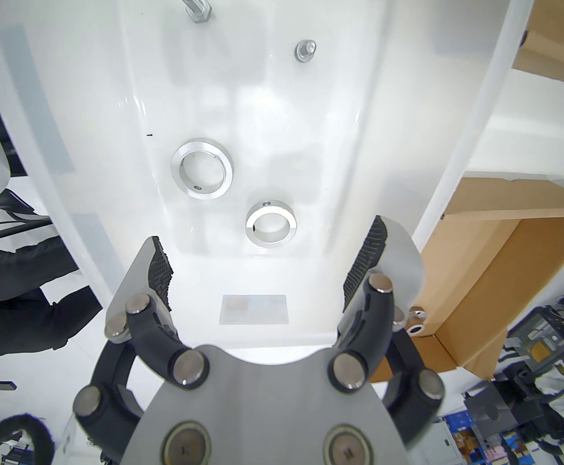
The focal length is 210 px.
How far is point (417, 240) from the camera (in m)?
0.117
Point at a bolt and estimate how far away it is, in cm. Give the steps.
Position in the image: (304, 49)
Edge pixels: (300, 61), (309, 39)
Size in pixels = √((309 − 300)² + (61 − 39)²) = 24 px
Actual size ≈ 1.5 cm
Distance from the camera = focal length × actual size ÷ size in pixels = 210 × 1.5 ÷ 24 = 13.1 cm
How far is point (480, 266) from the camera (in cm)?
28.0
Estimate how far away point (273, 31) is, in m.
0.133
